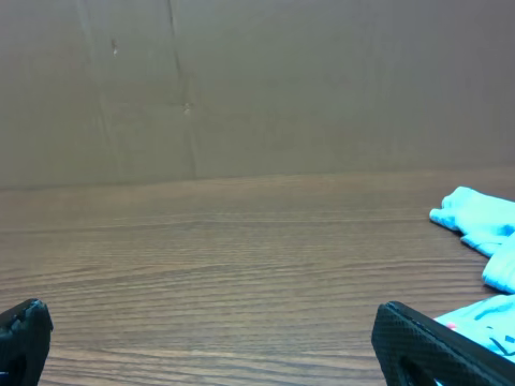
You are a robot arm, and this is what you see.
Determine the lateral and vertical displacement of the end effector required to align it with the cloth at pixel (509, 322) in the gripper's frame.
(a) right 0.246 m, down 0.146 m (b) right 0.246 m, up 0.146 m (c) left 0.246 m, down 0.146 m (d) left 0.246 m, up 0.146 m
(a)
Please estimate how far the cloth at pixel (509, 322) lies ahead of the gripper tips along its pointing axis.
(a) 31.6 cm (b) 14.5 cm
(b)
